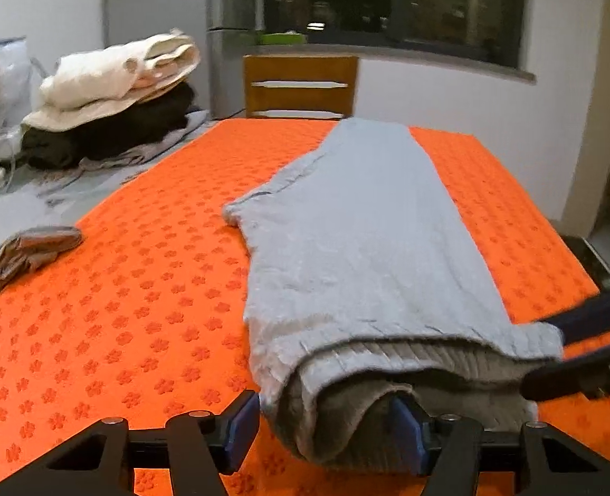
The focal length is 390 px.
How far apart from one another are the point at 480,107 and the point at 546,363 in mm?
2051

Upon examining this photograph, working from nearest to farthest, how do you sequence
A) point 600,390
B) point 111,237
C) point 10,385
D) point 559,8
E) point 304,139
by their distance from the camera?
point 600,390 → point 10,385 → point 111,237 → point 304,139 → point 559,8

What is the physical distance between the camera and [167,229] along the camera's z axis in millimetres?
378

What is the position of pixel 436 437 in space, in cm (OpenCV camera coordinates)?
(3.6, 5.1, 9.4)

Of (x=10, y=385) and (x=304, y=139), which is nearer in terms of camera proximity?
(x=10, y=385)

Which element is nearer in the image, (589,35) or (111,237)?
(111,237)

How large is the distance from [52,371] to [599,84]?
2.451 m

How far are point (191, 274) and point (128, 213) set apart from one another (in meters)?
0.164

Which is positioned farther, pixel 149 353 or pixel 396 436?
pixel 149 353

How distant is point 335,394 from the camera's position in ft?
0.463

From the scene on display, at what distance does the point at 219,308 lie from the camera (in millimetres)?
266

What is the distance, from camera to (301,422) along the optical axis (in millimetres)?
142

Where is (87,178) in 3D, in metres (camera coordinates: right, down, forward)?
(-0.334, -0.116, 0.540)

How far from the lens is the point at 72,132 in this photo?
558 mm

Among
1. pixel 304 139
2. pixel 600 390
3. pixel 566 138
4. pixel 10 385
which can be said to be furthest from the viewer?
pixel 566 138

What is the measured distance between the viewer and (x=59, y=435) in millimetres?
167

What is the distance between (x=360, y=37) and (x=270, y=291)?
1983 mm

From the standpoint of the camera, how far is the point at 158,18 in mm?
1305

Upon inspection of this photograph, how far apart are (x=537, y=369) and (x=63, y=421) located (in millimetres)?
243

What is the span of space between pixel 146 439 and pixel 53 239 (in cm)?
31.1

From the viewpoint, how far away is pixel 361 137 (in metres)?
0.642

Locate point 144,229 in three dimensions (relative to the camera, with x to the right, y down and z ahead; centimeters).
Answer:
(-16.1, -2.2, 37.5)

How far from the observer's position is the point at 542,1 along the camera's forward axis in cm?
147.4
